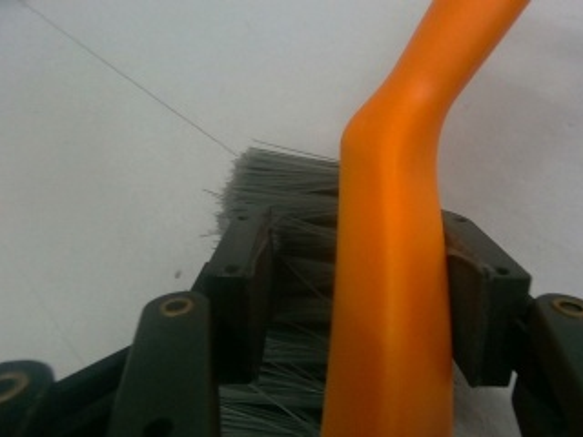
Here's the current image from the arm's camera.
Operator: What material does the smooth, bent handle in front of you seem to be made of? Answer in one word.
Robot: Plastic
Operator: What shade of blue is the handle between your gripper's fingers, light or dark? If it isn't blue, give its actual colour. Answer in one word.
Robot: Orange
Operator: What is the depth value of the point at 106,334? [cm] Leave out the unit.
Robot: 14.4
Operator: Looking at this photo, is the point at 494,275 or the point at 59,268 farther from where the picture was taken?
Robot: point at 59,268
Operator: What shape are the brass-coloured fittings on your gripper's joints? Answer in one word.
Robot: Round
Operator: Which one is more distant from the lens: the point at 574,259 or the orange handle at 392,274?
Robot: point at 574,259
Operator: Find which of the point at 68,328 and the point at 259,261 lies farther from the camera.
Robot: point at 68,328
